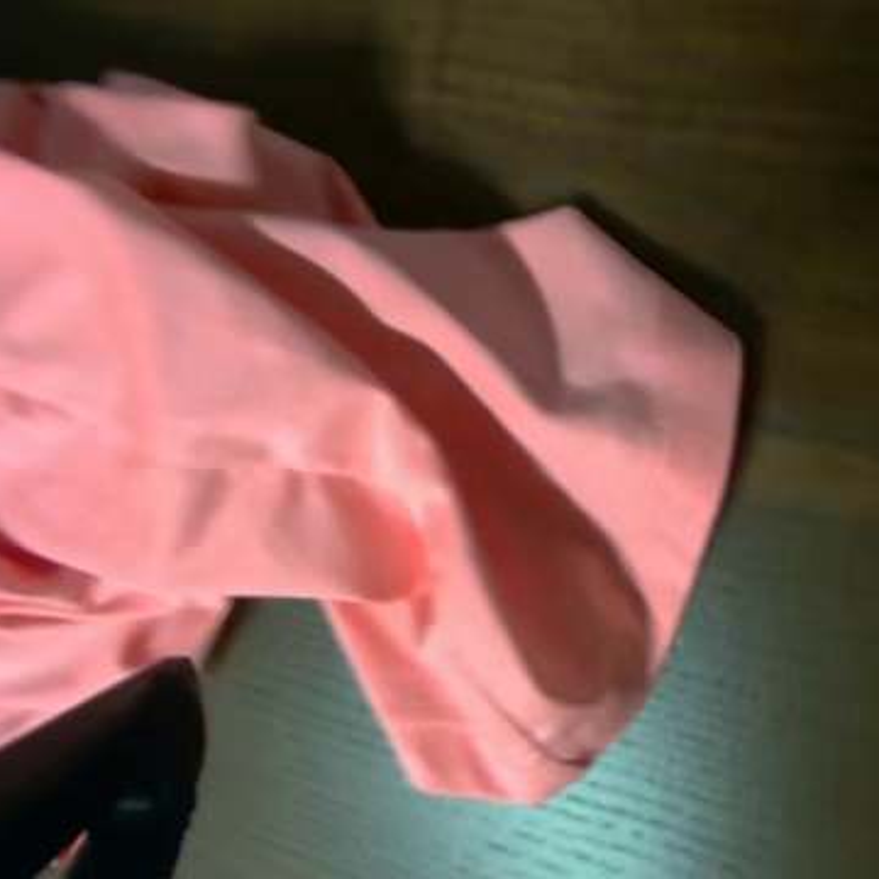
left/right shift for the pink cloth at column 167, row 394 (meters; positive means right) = -0.080
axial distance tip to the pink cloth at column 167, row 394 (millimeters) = 76
